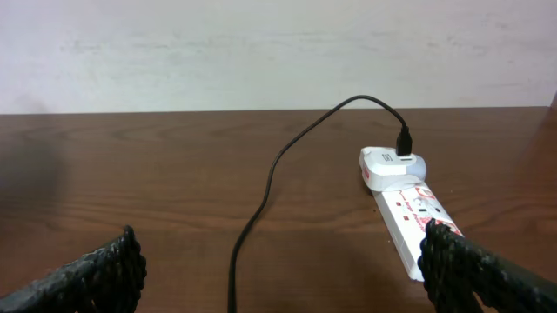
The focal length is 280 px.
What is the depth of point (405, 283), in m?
0.255
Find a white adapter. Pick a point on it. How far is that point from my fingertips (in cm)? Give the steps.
Where the fingertips would meet: at (275, 258), depth ≈ 9.5 cm
White adapter: at (393, 173), depth ≈ 32.2 cm
Ahead = object depth - fingertip depth = 32.2 - 9.5 = 22.7 cm
Right of the fingertips ≈ 13.5 cm
Down from the fingertips ≈ -1.4 cm
Straight-line distance = sqrt(ahead^2 + right^2 + down^2) = sqrt(22.7^2 + 13.5^2 + (-1.4)^2) = 26.4 cm
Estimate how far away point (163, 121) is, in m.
0.580
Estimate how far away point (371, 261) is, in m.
0.277
